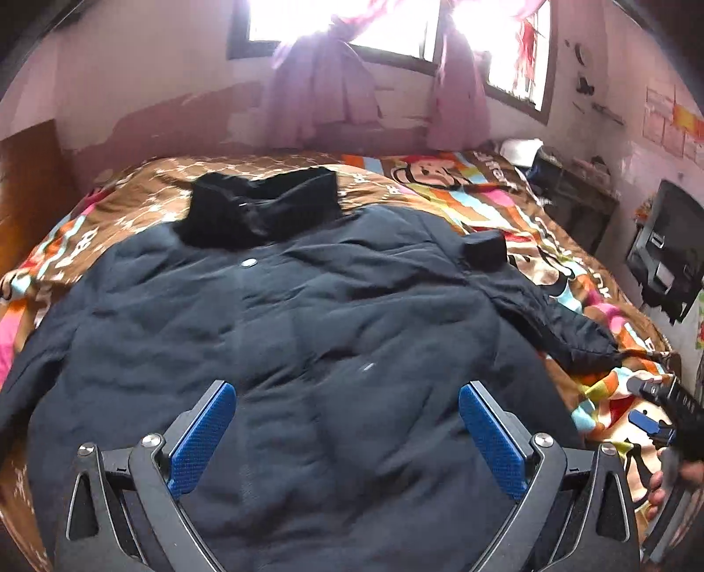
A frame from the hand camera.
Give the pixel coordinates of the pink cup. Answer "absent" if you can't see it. absent
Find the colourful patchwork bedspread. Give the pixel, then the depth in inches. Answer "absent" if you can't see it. (484,203), 31.3 inches
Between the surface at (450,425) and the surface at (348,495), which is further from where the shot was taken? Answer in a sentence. Of the surface at (348,495) and the surface at (450,425), the more distant from the viewpoint is the surface at (450,425).
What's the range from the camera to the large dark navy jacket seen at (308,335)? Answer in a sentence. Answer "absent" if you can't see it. Relative to the camera, the large dark navy jacket seen at (308,335) sits at a depth of 9.4 inches.
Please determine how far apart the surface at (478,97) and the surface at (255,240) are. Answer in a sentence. The real-world distance between the surface at (478,97) and the surface at (255,240) is approximately 50.7 inches.
